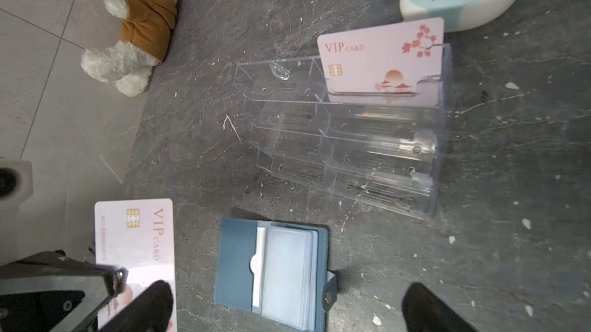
Which is nearer to us in this shot, the card holder @ 287,287 or the pink card @ 384,59?
The pink card
Give me the width of the pink card @ 384,59, please. Roughly is fine.
45 mm
Length of the pink card @ 384,59? Roughly is fine.
85 mm
Could you tell me how far apart the pink card @ 384,59 and the card holder @ 287,287 really are? Roughly is fine.
239 mm
